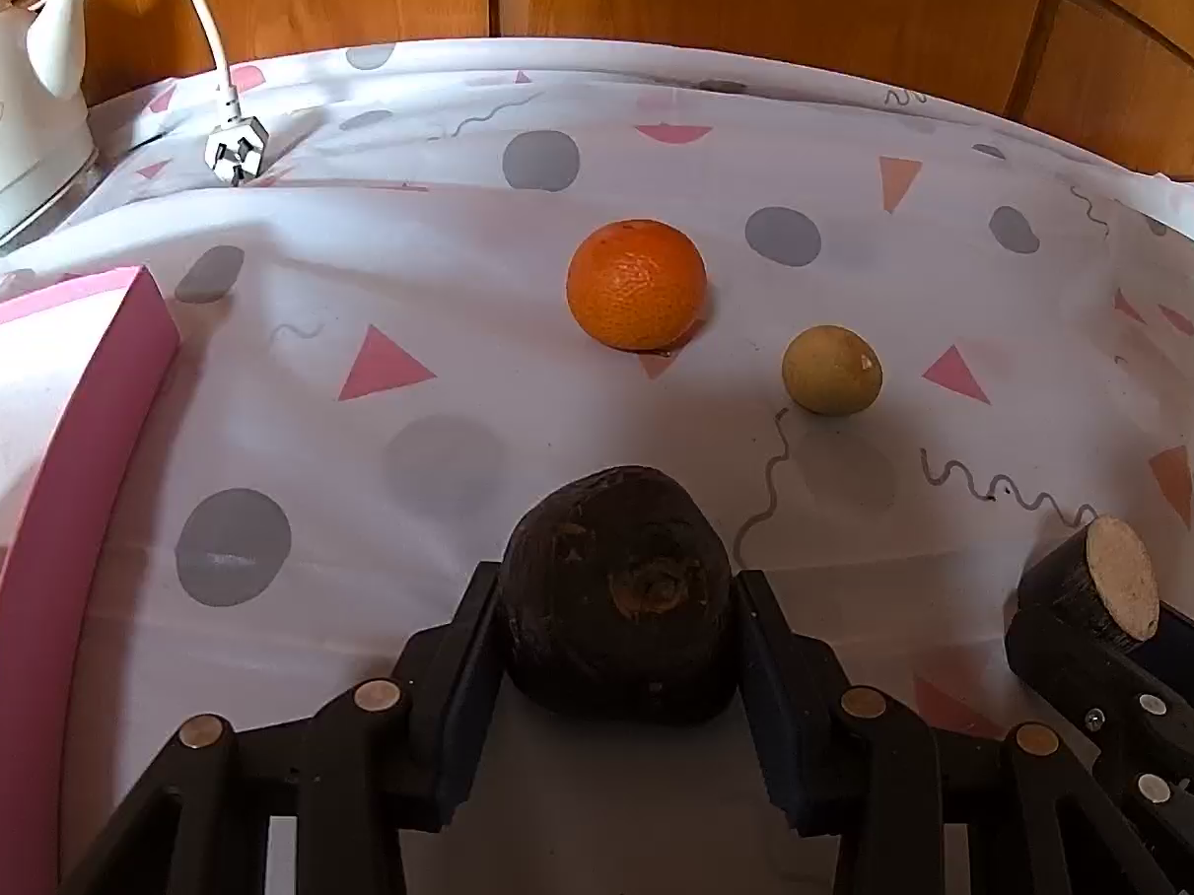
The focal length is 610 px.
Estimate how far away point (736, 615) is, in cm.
10.5
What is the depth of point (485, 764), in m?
0.096
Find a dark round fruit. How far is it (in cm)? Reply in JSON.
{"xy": [618, 585], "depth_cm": 9.8}
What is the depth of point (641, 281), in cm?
15.9
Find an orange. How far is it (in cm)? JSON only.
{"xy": [635, 284], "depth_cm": 15.9}
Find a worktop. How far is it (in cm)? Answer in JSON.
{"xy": [1018, 328], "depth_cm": 20.7}
